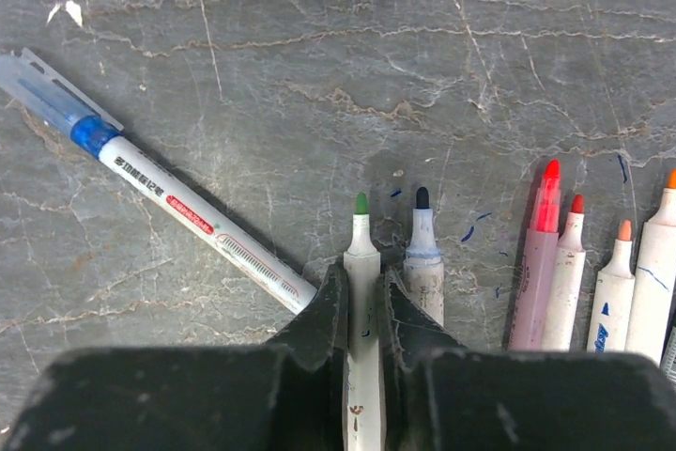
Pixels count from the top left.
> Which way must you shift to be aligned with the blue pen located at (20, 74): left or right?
left
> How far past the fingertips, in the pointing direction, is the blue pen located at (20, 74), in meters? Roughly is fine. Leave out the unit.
0.04
